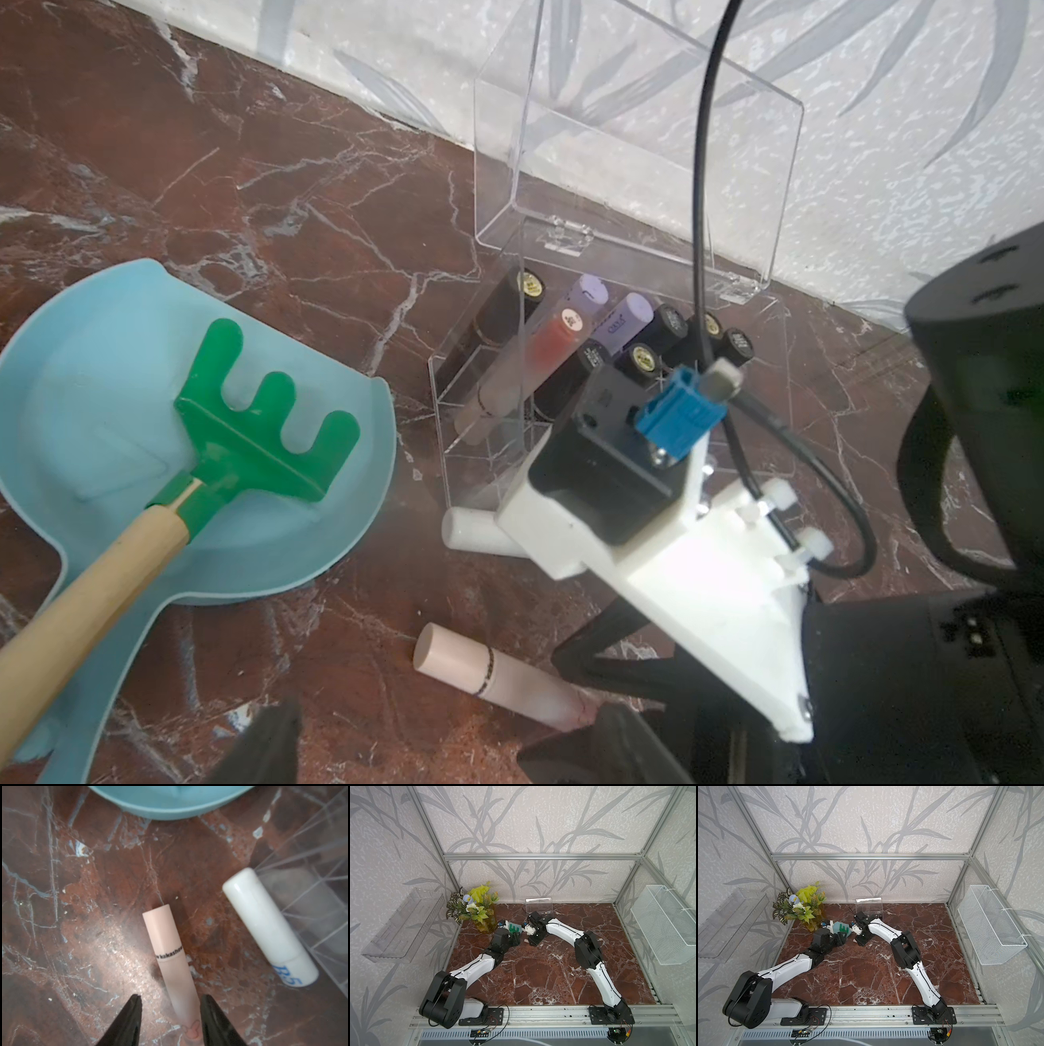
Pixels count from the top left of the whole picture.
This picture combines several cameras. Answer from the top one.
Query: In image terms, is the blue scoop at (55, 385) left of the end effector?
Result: yep
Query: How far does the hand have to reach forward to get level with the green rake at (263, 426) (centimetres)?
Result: 13.5 cm.
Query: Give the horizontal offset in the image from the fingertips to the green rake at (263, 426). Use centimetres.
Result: About 7.4 cm to the left.
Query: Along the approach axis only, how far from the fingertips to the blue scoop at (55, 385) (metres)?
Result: It's 0.132 m.
